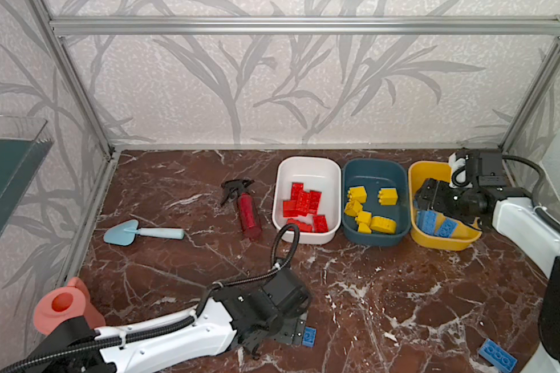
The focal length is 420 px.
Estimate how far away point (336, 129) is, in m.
1.228
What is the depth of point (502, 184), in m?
0.748
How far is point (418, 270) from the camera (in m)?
0.983
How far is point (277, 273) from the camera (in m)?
0.667
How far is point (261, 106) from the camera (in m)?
1.167
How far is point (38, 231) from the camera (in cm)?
95.2
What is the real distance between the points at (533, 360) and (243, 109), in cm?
88.1
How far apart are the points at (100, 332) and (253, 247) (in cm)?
57.1
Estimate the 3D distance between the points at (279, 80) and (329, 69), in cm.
13.5
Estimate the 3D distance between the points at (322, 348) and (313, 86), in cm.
65.0
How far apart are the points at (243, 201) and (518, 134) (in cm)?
80.3
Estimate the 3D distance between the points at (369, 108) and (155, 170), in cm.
62.7
